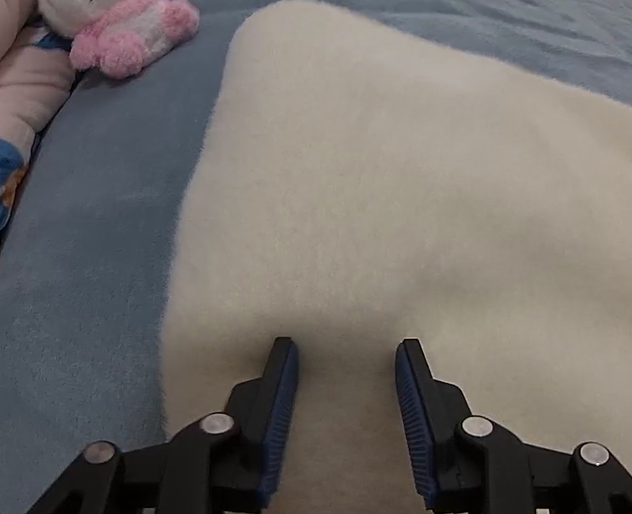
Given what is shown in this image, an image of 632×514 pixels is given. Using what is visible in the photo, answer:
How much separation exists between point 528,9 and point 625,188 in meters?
0.500

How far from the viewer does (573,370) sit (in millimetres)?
109

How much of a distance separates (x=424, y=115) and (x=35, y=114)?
353 millimetres

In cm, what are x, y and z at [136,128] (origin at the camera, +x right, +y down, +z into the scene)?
(-15.6, -11.0, 30.6)

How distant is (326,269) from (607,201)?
5.12 inches

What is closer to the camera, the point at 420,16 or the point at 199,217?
the point at 199,217

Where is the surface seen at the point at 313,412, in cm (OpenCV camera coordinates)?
(-0.1, 4.3, 10.4)

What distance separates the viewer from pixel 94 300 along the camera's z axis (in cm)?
22.2

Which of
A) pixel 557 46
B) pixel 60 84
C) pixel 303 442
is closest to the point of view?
pixel 303 442

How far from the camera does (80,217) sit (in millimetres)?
259

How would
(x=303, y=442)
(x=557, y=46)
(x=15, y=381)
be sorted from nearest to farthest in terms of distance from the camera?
(x=303, y=442)
(x=15, y=381)
(x=557, y=46)

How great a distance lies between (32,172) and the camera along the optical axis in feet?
0.965

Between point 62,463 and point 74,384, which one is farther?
point 74,384

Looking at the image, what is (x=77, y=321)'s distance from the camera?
21.4 centimetres

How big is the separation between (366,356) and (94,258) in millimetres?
211

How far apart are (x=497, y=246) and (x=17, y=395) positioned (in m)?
0.274

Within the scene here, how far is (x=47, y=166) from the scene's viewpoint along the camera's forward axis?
0.295m

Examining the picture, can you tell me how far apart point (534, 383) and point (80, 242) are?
0.279 metres

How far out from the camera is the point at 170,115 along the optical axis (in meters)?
0.311

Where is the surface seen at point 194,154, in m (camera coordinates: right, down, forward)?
(-0.092, -0.076, 0.281)

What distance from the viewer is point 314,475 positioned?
96mm

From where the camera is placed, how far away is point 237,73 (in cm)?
16.7

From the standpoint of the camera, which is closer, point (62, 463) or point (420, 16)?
point (62, 463)
